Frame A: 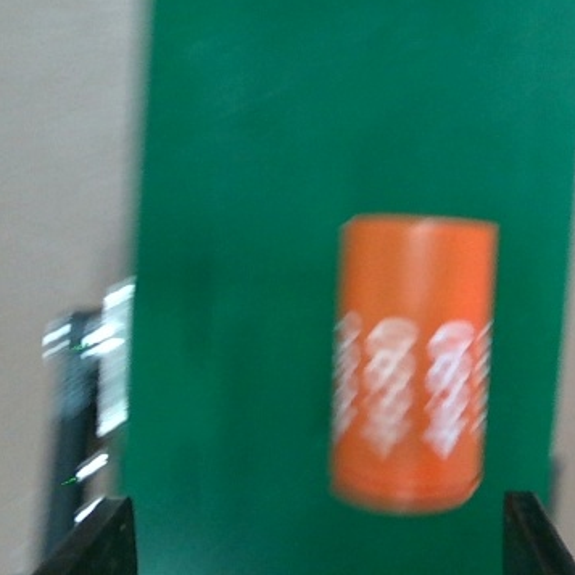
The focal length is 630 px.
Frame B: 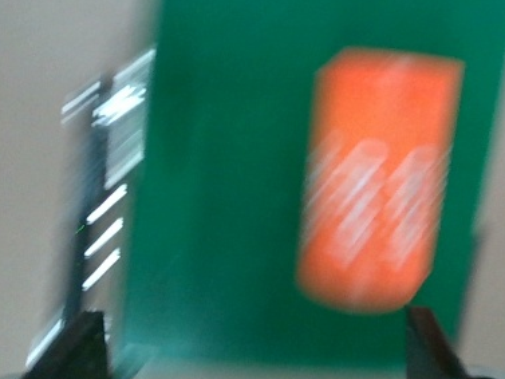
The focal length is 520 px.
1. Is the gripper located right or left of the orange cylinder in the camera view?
left
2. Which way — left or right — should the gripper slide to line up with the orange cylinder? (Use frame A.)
right
